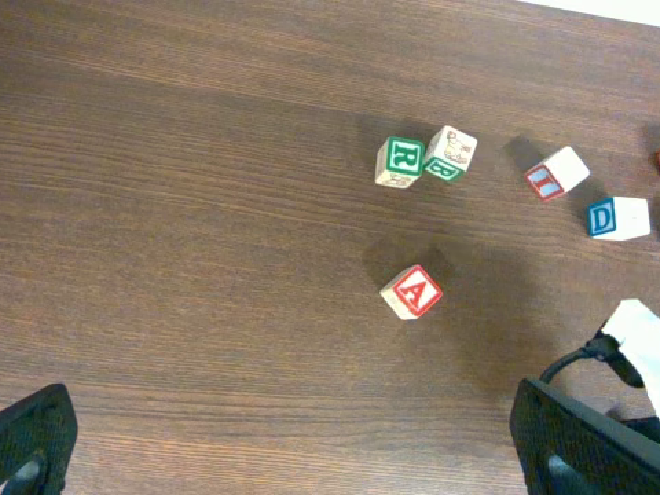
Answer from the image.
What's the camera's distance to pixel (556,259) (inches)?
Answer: approximately 15.9 inches
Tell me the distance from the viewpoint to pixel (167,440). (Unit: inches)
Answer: approximately 12.4 inches
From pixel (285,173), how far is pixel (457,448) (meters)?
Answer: approximately 0.259 meters
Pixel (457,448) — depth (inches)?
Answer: approximately 14.0 inches
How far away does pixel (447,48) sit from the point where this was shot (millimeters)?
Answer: approximately 427 millimeters
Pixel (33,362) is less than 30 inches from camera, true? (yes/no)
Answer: yes
